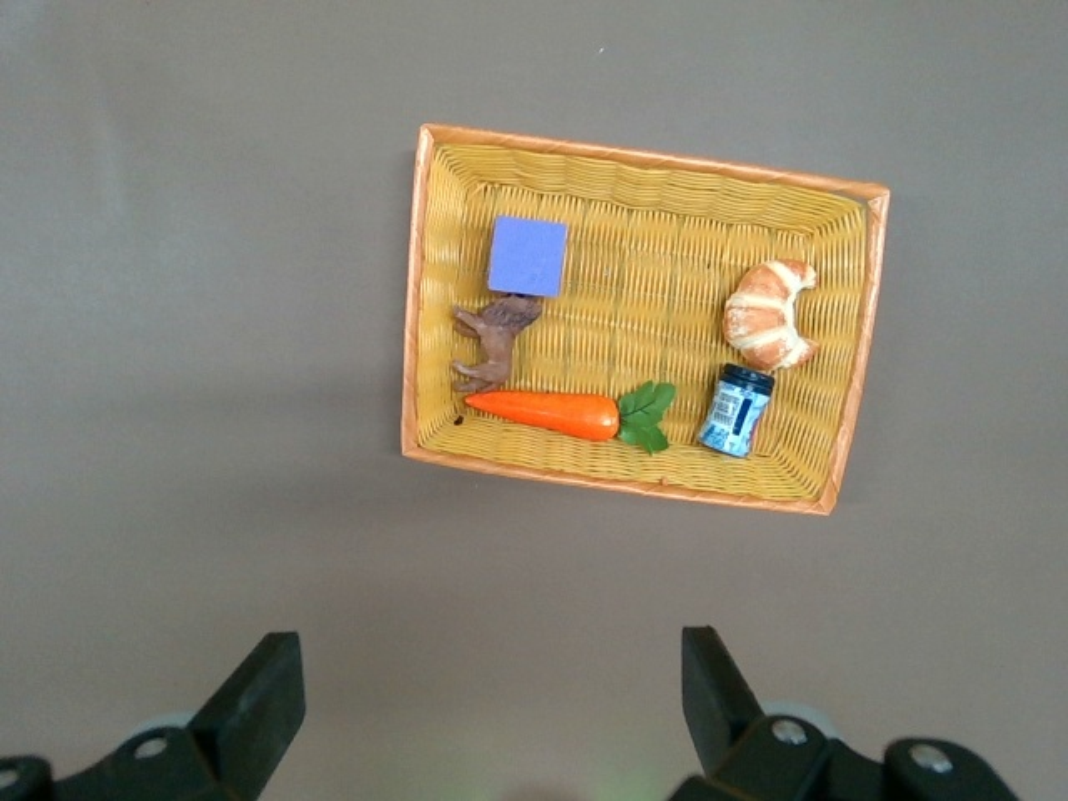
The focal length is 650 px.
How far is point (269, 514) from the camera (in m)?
0.647
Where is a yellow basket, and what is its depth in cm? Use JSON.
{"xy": [643, 159], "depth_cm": 51.8}
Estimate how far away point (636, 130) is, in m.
0.580
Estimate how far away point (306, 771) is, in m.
0.695
